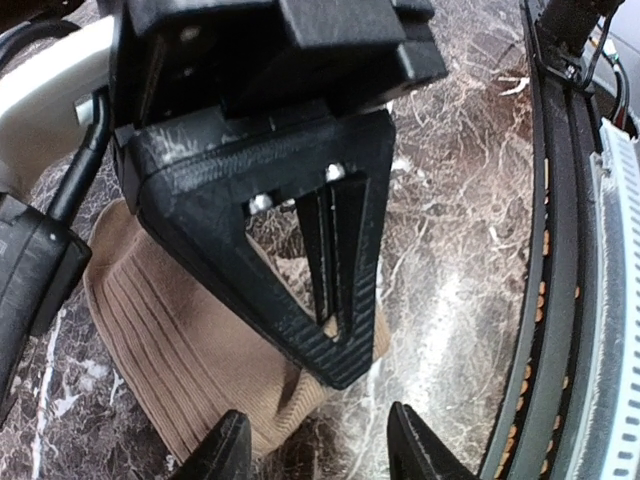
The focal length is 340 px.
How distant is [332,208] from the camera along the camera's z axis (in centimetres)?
10.0

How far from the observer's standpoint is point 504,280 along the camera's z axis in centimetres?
17.0

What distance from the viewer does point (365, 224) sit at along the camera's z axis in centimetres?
9.2

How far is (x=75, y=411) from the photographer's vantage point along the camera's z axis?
0.132m

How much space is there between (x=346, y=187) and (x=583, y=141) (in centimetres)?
26.8

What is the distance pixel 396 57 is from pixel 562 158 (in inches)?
9.25

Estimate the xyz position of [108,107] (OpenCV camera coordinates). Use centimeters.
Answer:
(-4.8, -3.1, 6.7)

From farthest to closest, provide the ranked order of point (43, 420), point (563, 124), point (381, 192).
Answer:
point (563, 124) → point (43, 420) → point (381, 192)

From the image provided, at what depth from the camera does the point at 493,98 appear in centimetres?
23.5

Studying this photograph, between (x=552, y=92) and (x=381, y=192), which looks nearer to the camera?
(x=381, y=192)

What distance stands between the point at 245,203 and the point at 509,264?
16.5cm

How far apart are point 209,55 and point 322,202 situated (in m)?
0.058

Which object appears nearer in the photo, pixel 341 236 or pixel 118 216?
pixel 341 236

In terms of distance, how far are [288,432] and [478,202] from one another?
165mm

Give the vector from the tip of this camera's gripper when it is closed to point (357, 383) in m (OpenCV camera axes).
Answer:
(0.019, 0.013, 0.056)

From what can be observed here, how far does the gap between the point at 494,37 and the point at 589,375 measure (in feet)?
1.069

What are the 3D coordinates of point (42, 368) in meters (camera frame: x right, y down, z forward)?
(-0.148, 0.070, 0.140)

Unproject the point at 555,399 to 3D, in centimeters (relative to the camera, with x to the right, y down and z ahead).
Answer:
(13.1, 8.5, 13.9)

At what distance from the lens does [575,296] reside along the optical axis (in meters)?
0.165

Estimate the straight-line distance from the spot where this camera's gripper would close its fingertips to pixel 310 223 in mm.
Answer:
60

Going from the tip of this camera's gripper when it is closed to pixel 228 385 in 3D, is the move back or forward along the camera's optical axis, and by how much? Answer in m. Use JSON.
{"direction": "forward", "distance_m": 0.038}

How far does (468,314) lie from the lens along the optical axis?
161mm

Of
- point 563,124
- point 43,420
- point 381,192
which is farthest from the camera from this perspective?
point 563,124

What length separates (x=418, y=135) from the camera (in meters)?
0.211

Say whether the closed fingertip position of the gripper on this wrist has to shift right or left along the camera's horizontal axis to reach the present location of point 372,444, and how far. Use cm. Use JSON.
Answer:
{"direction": "right", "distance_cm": 2.5}

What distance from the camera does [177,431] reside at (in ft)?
0.410

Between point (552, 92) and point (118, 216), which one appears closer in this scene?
point (118, 216)
